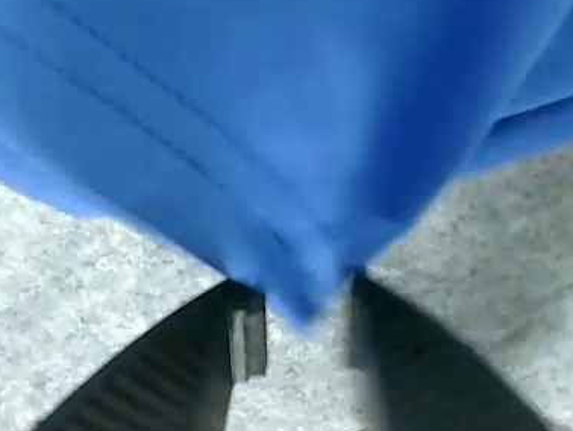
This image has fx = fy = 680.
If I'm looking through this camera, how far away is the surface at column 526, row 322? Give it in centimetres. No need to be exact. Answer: It's roughly 20 cm from the lens.
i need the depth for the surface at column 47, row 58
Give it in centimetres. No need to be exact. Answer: 12 cm, roughly.
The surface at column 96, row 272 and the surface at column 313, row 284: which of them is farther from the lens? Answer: The surface at column 96, row 272 is further away.
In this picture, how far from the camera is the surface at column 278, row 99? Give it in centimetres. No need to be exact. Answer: About 13 cm from the camera.
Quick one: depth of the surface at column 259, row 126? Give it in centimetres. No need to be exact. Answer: 13 cm or so.
